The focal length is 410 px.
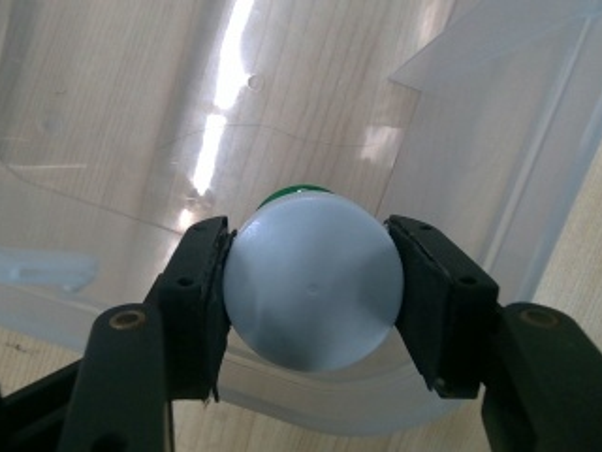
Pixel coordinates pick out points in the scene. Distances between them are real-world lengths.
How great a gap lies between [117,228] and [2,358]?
0.08 meters

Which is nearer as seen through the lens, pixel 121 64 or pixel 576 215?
pixel 121 64

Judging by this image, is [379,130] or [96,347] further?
[379,130]

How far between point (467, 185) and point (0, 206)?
20.5 centimetres

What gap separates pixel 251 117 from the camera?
17.2 centimetres

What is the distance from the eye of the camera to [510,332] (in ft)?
0.23

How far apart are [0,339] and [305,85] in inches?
7.09

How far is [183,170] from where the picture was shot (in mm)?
173

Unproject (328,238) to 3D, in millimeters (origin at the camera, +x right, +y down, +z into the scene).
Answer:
(5, 3, 85)

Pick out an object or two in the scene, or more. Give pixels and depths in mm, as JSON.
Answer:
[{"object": "small white round-ended container", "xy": [311, 290], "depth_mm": 85}]

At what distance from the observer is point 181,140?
0.17 metres

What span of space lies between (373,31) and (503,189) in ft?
0.29

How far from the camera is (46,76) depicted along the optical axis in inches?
6.44

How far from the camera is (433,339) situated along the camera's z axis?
0.08 meters

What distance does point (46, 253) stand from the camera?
0.571 ft

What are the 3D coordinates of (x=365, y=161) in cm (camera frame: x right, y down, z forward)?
(2.7, -2.8, 17.8)

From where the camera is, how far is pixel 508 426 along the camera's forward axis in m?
0.07
